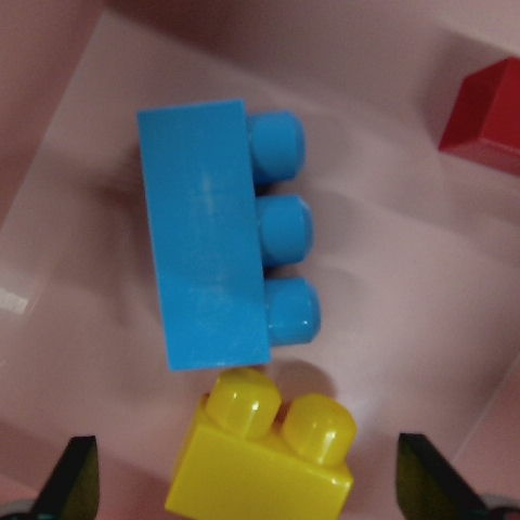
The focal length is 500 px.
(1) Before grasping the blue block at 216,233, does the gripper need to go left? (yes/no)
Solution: Yes
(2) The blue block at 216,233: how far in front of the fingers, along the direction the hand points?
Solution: ~39 mm
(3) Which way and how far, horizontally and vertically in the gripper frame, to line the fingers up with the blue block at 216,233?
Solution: Left by 10 mm / up by 65 mm
